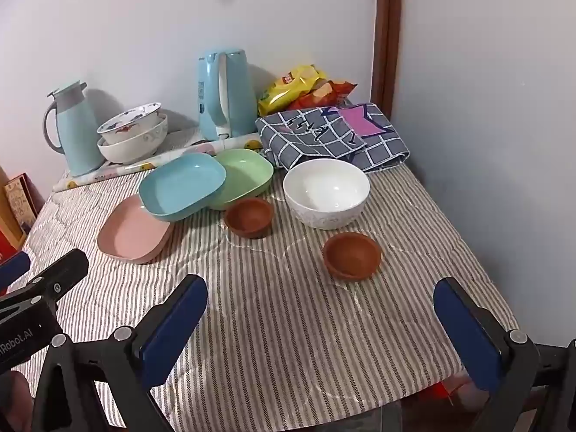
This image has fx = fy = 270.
> vertically in the picture, does the green plate seen at (x=249, y=172) go down or up to reach the brown clay bowl seen at (x=352, y=256)?
Down.
> Getting the blue kettle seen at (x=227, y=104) to the brown clay bowl seen at (x=352, y=256) means moving it which way on screen, right or left?
Right.
> Keeping the green plate seen at (x=249, y=172) where it is, which way must the brown clay bowl seen at (x=352, y=256) be moved to reach it, right or left?
Left.
